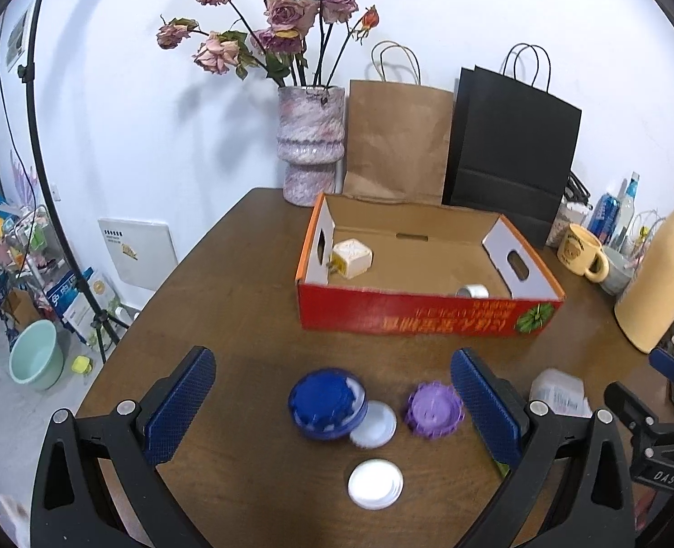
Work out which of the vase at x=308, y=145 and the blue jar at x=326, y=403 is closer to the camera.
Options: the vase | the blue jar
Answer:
the blue jar
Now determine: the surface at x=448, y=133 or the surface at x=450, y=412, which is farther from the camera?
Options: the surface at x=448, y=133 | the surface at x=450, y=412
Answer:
the surface at x=448, y=133
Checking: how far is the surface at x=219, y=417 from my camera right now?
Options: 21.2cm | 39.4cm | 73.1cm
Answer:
21.2cm
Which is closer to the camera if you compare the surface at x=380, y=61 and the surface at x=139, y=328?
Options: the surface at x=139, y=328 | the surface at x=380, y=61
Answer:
the surface at x=139, y=328
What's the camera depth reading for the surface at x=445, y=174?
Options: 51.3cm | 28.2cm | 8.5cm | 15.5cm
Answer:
51.3cm
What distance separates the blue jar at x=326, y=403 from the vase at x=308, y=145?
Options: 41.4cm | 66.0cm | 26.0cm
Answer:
41.4cm
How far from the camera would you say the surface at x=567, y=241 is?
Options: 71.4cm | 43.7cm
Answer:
43.7cm
